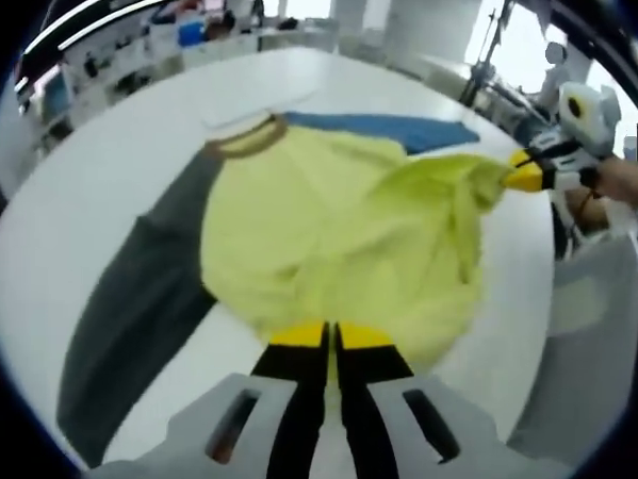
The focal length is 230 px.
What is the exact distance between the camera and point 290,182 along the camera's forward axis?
249 mm

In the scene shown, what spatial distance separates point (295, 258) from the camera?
19.4 cm

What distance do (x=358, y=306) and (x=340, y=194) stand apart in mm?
125

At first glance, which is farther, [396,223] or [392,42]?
[392,42]

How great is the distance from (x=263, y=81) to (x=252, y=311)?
551 mm

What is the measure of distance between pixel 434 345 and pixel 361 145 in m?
0.269

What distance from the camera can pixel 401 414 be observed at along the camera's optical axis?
0.046 m

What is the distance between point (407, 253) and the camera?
202mm

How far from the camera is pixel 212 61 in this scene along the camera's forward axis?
1.441 m

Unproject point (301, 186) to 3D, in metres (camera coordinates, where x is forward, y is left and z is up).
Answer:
(0.246, 0.019, 0.058)

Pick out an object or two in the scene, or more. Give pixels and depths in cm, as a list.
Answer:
- yellow garment (331, 233): 21.3 cm

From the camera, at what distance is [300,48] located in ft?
2.670

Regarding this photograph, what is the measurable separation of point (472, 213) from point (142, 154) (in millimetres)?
474

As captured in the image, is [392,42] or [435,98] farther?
[392,42]

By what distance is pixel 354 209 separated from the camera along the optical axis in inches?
9.18

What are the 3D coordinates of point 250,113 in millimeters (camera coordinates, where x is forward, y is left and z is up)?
(348, 125, 224)

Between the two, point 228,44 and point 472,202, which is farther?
point 228,44

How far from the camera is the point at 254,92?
0.413 m
